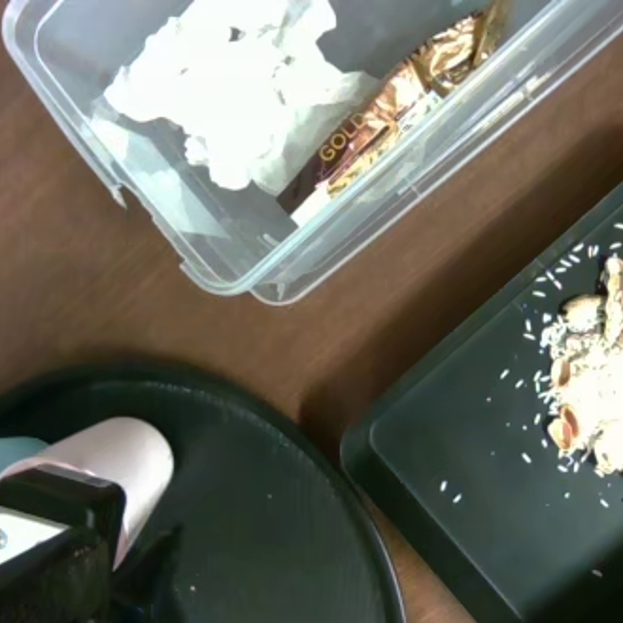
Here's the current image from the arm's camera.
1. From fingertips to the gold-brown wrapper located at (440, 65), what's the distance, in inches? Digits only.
12.1
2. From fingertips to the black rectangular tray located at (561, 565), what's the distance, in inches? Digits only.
12.2
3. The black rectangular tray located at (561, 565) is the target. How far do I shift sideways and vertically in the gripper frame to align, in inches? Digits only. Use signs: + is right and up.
[3.9, -8.1]
